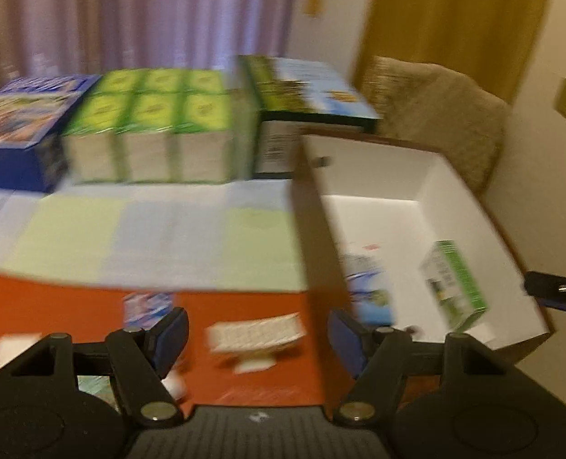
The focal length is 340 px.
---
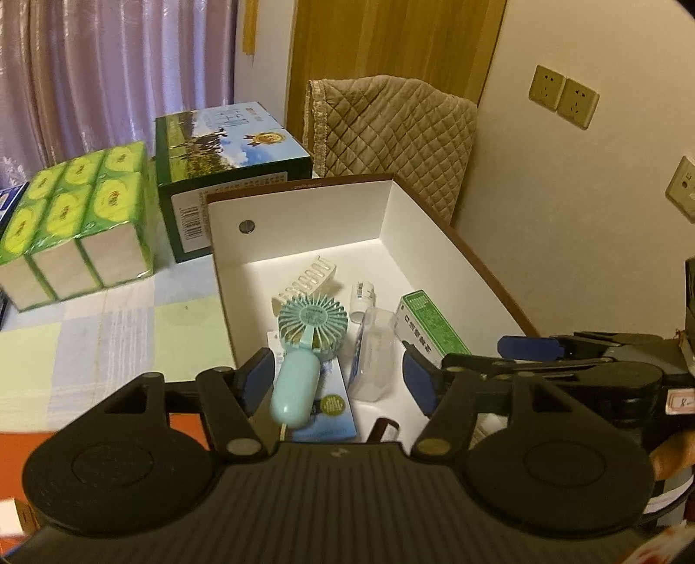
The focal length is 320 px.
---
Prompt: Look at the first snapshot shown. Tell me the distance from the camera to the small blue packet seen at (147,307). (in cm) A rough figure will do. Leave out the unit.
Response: 32

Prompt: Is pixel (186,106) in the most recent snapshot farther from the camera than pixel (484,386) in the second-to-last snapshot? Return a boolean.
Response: True

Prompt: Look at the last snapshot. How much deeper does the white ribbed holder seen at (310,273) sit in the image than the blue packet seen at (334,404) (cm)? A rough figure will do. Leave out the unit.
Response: 10

